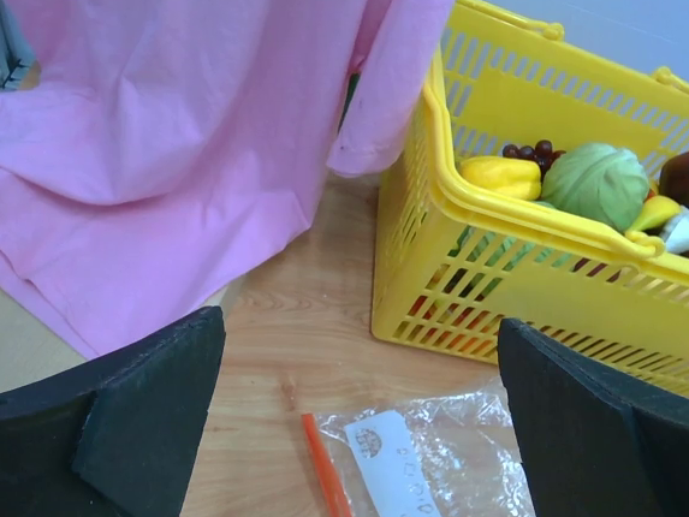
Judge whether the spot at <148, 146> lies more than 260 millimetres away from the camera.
Yes
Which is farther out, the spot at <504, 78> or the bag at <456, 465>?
The spot at <504, 78>
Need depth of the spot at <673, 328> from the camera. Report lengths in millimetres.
396 millimetres
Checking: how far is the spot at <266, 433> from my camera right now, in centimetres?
40 centimetres
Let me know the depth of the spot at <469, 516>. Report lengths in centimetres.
40 centimetres
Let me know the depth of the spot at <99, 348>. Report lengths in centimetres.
39 centimetres
